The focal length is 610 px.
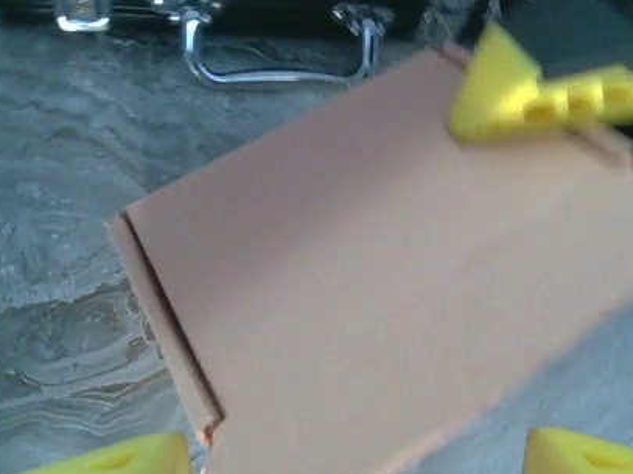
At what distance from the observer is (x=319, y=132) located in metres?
0.23

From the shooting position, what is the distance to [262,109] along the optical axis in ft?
1.05

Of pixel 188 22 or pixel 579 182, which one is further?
pixel 188 22

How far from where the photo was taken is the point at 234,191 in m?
0.22

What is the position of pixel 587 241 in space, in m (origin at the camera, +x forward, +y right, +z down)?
(0.170, 0.077, 0.001)

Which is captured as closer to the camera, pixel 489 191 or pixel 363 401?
pixel 363 401

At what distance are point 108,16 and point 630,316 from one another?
0.988 ft

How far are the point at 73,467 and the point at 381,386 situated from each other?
92 mm

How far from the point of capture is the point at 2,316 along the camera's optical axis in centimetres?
23.5

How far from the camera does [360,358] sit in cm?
16.5

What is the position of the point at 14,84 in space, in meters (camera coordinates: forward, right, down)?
(0.292, -0.142, -0.072)

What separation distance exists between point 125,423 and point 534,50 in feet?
0.63

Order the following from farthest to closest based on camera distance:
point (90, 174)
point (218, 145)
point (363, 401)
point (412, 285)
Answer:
1. point (218, 145)
2. point (90, 174)
3. point (412, 285)
4. point (363, 401)

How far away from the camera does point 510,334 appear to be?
15.7 cm

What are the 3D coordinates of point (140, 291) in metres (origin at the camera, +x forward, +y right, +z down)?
(0.204, -0.058, 0.018)

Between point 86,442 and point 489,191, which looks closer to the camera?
point 489,191

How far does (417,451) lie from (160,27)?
0.853ft

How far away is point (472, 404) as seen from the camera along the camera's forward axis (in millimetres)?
147

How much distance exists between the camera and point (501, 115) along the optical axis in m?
0.20

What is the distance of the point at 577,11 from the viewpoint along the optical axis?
0.20 m

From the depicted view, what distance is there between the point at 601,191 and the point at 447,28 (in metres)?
0.20

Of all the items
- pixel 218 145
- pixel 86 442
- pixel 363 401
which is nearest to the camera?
pixel 363 401

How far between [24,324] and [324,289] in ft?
0.41
